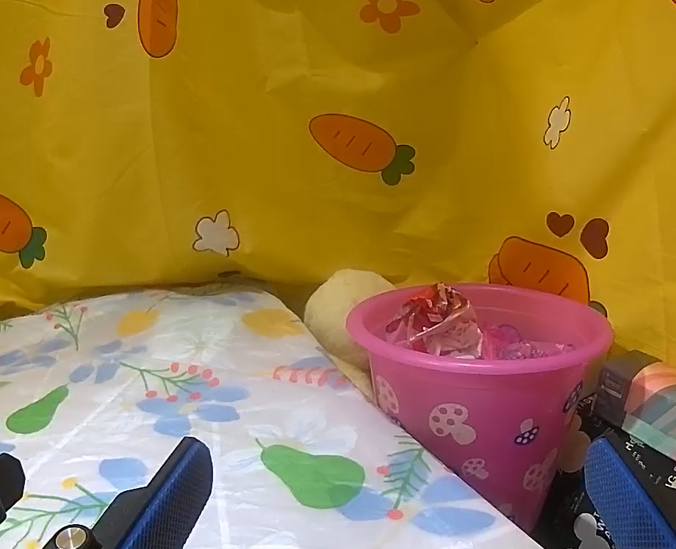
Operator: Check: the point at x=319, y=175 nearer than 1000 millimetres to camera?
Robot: yes
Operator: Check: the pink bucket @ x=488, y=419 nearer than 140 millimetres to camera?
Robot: no
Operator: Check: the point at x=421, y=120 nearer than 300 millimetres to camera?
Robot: no
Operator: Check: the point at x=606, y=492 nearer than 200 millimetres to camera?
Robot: yes
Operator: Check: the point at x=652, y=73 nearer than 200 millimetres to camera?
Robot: no
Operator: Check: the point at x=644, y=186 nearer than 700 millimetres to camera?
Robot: yes
